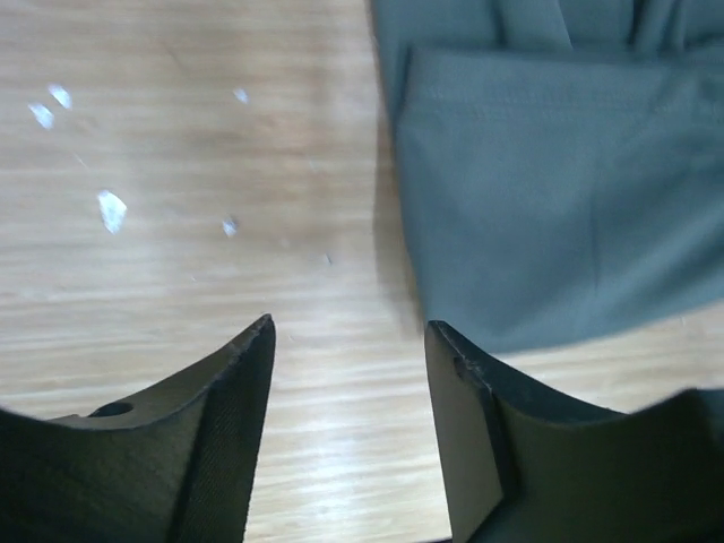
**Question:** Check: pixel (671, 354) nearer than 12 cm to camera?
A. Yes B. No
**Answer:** B

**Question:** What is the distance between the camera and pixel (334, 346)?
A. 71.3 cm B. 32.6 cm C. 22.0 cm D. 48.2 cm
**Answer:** C

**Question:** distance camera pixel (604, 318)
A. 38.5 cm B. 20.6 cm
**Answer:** B

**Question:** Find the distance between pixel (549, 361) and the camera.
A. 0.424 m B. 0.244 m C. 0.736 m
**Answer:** B

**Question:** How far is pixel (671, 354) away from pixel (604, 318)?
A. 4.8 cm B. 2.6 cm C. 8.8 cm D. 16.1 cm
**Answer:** C

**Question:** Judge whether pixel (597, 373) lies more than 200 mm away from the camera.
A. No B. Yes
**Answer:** B

